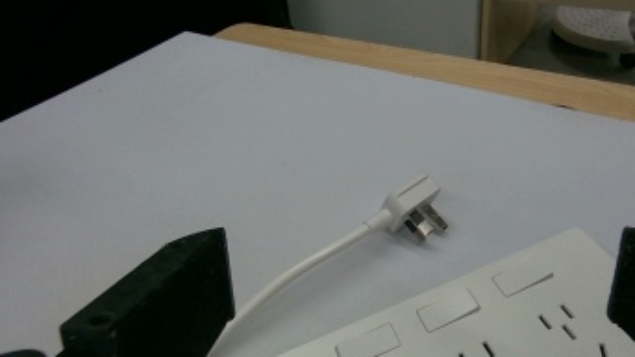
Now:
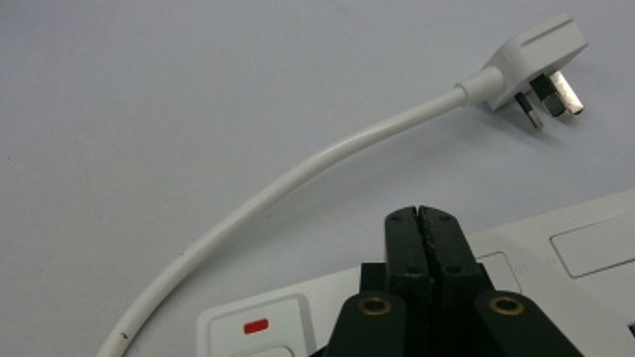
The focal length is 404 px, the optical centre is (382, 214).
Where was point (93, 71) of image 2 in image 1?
[116, 231]
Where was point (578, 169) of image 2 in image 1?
[447, 264]
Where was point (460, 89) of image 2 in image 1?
[365, 225]
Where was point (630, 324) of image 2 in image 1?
[459, 353]
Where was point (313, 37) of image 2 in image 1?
[274, 192]
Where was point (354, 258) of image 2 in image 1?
[309, 337]
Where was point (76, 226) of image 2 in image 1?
hidden
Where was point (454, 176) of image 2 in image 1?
[370, 279]
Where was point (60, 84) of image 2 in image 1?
[92, 243]
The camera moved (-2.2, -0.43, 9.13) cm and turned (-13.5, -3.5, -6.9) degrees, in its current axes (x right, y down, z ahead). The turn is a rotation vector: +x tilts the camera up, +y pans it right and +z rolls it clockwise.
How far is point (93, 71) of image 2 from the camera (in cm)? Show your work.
Same point in image 1: (116, 231)
Lens distortion: small
With the camera's turn undone = (116, 231) rotated by (13.5, 3.5, 6.9) degrees = (149, 106)
Disparity in x = 149 - 93 = 56 px
Pixels from centre = 149 - 382 = -233 px
Depth = (focal length · move right - pixels from centre · move ahead) / disparity = (404 · (-2.2) - (-233) · 9.13) / 56 = (-888.8 - (-2127.29)) / 56 = 1238.49 / 56 = 22.1 cm
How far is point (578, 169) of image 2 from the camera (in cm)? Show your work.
Same point in image 1: (447, 264)
Lens distortion: small
With the camera's turn undone = (447, 264) rotated by (13.5, 3.5, 6.9) degrees = (472, 178)
Disparity in x = 472 - 578 = -106 px
Pixels from centre = 472 - 382 = 90 px
Depth = (focal length · move right - pixels from centre · move ahead) / disparity = (404 · (-2.2) - 90 · 9.13) / (-106) = (-888.8 - 821.7) / (-106) = -1710.5 / (-106) = 16.1 cm
